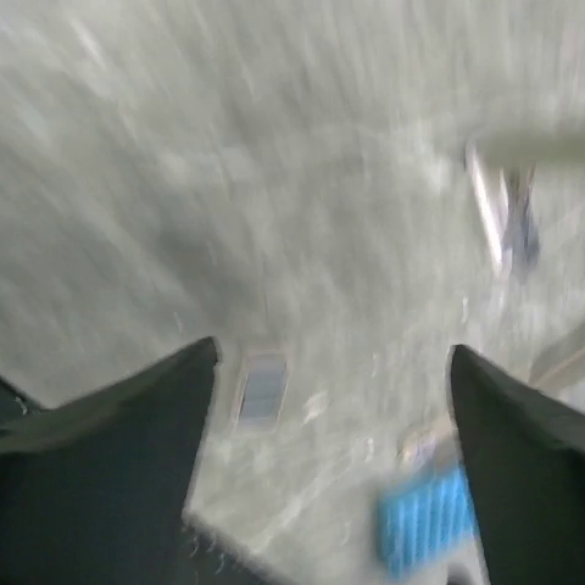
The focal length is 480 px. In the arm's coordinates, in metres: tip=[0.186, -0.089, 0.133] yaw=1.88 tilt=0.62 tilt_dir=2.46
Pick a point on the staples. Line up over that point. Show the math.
Staples: pixel (262, 388)
Where the gripper would land: (212, 216)
Offset right in the picture ≈ 0.014 m
Offset up in the picture ≈ -0.122 m
Picture right, in the arm's axes = (cos(yaw), sin(yaw)) = (cos(1.88), sin(1.88)) = (-0.304, 0.953)
Picture up, in the arm's axes = (-sin(yaw), cos(yaw)) = (-0.953, -0.304)
Move = offset right * picture right + offset up * picture up = 0.014 * (-0.304, 0.953) + (-0.122) * (-0.953, -0.304) = (0.112, 0.050) m
Target = tip + move = (0.186, -0.089) + (0.112, 0.050) = (0.298, -0.039) m
Distance to move = sqrt(0.112^2 + 0.050^2) = 0.123 m
Lined up before moving (within 0.02 m)? 0.123 >= 0.02, so no
